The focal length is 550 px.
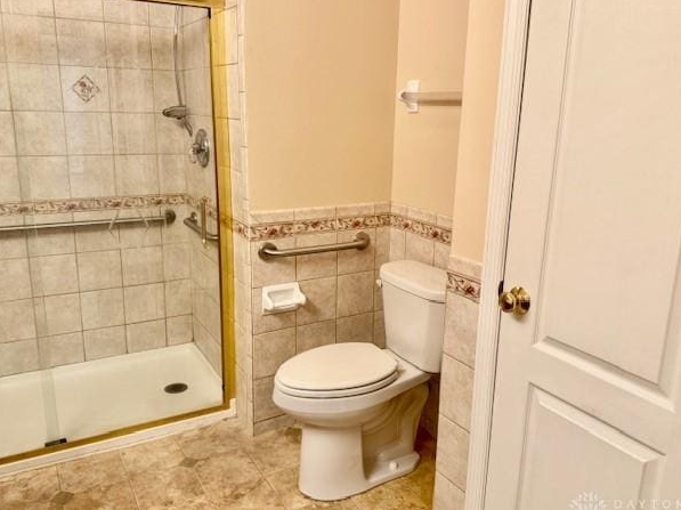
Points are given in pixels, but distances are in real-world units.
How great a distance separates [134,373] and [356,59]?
1.88 m

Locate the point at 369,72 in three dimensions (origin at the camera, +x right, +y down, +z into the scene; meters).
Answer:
(0.12, -0.77, 2.30)

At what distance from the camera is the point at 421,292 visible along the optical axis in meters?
1.97

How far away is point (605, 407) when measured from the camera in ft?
3.96

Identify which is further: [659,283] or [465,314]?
[465,314]

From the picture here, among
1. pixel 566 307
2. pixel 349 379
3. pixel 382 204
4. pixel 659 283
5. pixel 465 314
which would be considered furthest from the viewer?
pixel 382 204

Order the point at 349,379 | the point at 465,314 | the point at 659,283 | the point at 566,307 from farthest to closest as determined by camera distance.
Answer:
the point at 349,379, the point at 465,314, the point at 566,307, the point at 659,283

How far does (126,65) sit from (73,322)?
130 cm

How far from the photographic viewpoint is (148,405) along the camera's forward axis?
2.53 m

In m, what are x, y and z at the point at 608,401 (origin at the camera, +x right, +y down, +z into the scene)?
(0.59, 0.32, 1.20)

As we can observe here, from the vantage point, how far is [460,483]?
1686 mm

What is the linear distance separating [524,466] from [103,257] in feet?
7.35

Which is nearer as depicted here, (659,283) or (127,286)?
(659,283)

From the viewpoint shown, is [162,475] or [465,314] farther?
[162,475]

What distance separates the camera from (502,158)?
137 centimetres

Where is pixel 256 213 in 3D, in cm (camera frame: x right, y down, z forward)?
(-33, -16, 218)

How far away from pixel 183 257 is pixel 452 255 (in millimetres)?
1677

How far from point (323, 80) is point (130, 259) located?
55.2 inches

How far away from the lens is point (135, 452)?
89.4 inches

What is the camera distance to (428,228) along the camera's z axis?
225 cm

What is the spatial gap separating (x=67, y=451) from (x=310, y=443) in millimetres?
1014

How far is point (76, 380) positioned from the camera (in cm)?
272

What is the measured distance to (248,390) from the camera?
7.84ft
